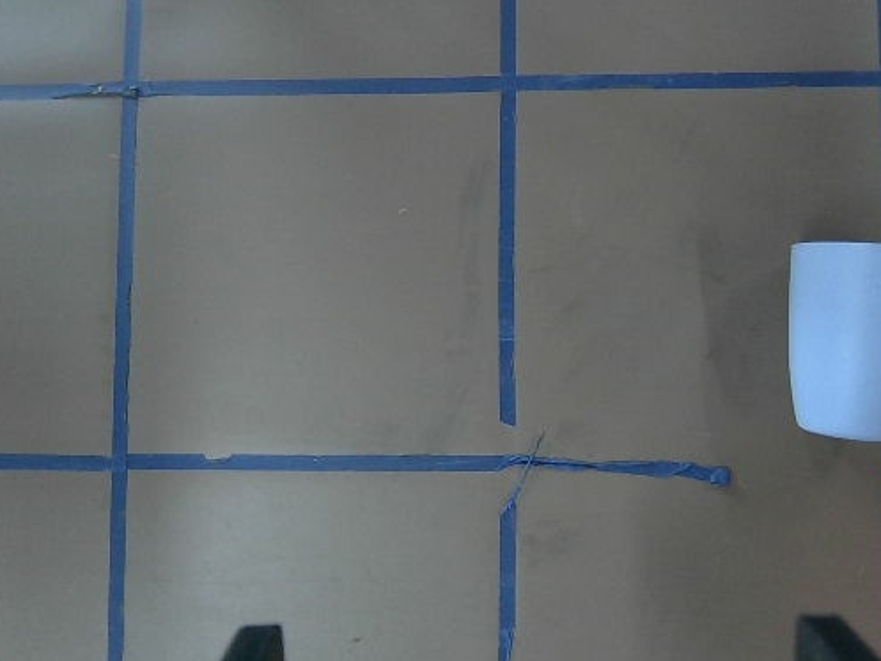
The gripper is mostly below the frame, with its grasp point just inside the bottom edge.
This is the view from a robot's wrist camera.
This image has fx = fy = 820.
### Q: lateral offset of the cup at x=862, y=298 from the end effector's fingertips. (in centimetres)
19.3 centimetres to the right

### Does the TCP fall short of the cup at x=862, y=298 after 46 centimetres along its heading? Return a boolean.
False

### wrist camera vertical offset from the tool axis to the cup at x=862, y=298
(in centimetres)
5.1 centimetres up

